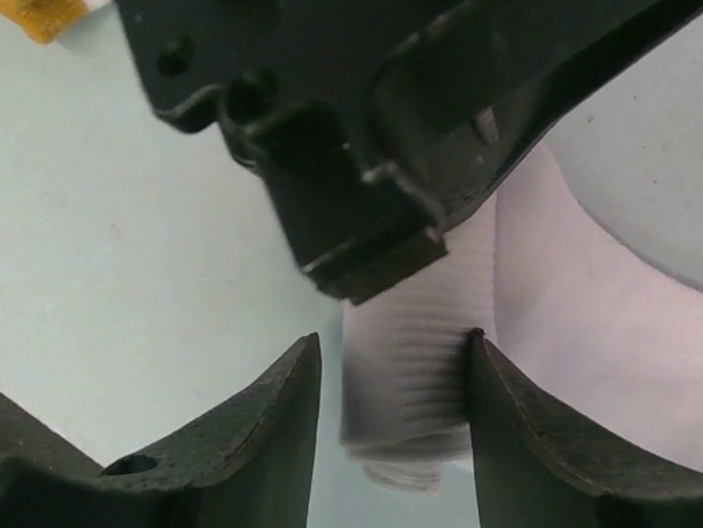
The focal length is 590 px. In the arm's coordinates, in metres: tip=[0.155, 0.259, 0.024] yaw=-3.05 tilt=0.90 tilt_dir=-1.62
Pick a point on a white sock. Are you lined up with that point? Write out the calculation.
White sock: pixel (662, 362)
Going straight down, the gripper lands at: (393, 353)
Gap right in the picture ≈ 0.090 m
Gap up in the picture ≈ -0.007 m
Picture right, in the arm's axes = (cos(yaw), sin(yaw)) = (cos(-3.05), sin(-3.05)) = (-0.996, -0.091)
Picture up, in the arm's axes = (-sin(yaw), cos(yaw)) = (0.091, -0.996)
Move = gap right × picture right + gap up × picture up = 0.090 × (-0.996, -0.091) + (-0.007) × (0.091, -0.996) = (-0.090, -0.001) m
Target = tip + move = (0.155, 0.259) + (-0.090, -0.001) = (0.065, 0.258) m
Distance to move = √((-0.090)² + (-0.001)²) = 0.090 m
Lined up (within 0.02 m)? 0.090 ≥ 0.02, so no
